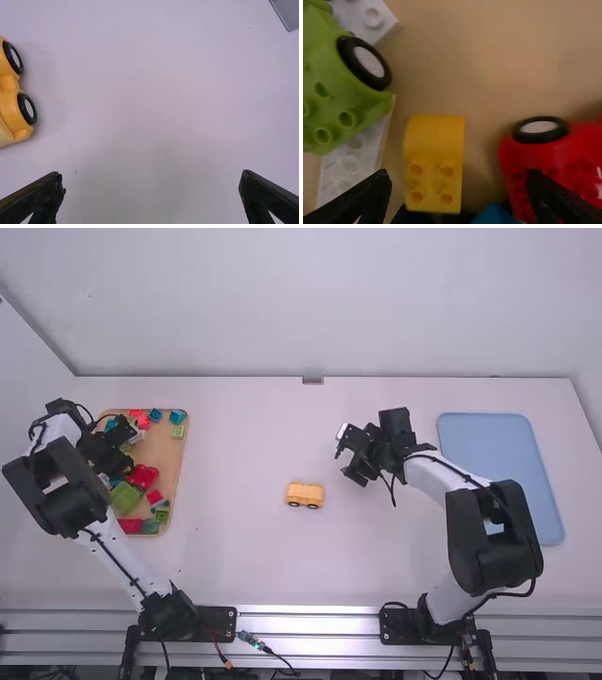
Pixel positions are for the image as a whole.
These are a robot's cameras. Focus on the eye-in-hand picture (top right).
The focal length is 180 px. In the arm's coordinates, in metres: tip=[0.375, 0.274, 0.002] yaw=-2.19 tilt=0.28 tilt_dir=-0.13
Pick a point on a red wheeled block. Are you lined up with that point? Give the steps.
Red wheeled block: pixel (555, 163)
Going straight down, the gripper lands at: (458, 177)
Gap right in the image: about 0.047 m
Gap up in the image: about 0.013 m
Image right, in the arm's axes = (cos(yaw), sin(yaw)) = (cos(-2.19), sin(-2.19)) = (-0.580, -0.814)
Image up, in the arm's axes = (-sin(yaw), cos(yaw)) = (0.814, -0.580)
Move = gap right * image right + gap up * image up = 0.047 * (-0.580, -0.814) + 0.013 * (0.814, -0.580) = (-0.017, -0.046) m
Target = tip + move = (0.375, 0.274) + (-0.017, -0.046) = (0.358, 0.228) m
Distance to move = sqrt((-0.017)^2 + (-0.046)^2) = 0.049 m
Lined up (within 0.02 m)? 0.049 >= 0.02, so no
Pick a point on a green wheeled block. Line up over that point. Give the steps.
Green wheeled block: pixel (345, 88)
Going straight down, the gripper lands at: (458, 177)
Gap right in the image: about -0.043 m
Gap up in the image: about 0.049 m
Image right, in the arm's axes = (cos(yaw), sin(yaw)) = (cos(-2.19), sin(-2.19)) = (-0.580, -0.814)
Image up, in the arm's axes = (-sin(yaw), cos(yaw)) = (0.814, -0.580)
Move = gap right * image right + gap up * image up = -0.043 * (-0.580, -0.814) + 0.049 * (0.814, -0.580) = (0.065, 0.007) m
Target = tip + move = (0.375, 0.274) + (0.065, 0.007) = (0.440, 0.281) m
Distance to move = sqrt(0.065^2 + 0.007^2) = 0.065 m
Lined up before the move (within 0.02 m)? 0.065 >= 0.02, so no
